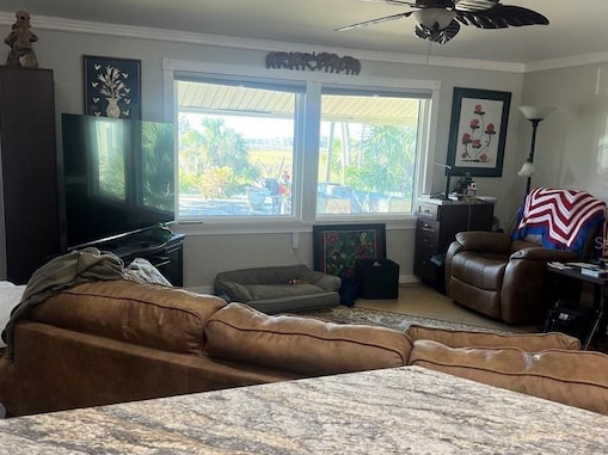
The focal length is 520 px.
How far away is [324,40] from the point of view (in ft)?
15.2

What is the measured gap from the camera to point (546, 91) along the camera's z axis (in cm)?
547

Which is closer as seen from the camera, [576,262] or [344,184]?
[576,262]

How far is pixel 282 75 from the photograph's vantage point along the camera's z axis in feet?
15.8

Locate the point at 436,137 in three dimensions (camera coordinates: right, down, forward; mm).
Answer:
(1372, -927, 5461)

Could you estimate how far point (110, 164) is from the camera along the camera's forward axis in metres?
3.81

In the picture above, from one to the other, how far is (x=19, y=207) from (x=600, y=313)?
4.21 metres

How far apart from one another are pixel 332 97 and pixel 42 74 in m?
2.60

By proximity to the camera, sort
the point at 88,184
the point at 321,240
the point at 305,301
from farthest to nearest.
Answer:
the point at 321,240 > the point at 305,301 > the point at 88,184

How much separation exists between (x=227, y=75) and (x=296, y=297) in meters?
2.06

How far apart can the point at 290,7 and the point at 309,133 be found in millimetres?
1469

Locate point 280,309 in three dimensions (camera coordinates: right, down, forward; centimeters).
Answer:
(-19, 67, 416)

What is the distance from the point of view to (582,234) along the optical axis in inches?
173

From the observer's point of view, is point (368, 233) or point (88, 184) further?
point (368, 233)

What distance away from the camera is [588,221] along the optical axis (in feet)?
14.4

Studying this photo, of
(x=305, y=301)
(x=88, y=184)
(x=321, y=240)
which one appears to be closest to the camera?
(x=88, y=184)

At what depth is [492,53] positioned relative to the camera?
5086mm

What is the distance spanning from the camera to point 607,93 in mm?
4885

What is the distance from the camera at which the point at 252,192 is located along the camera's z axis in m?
4.97

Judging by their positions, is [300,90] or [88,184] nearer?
[88,184]

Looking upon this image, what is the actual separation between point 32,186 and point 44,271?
2.14m

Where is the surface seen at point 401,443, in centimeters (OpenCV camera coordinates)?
(15, 34, 82)

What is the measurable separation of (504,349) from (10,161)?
137 inches
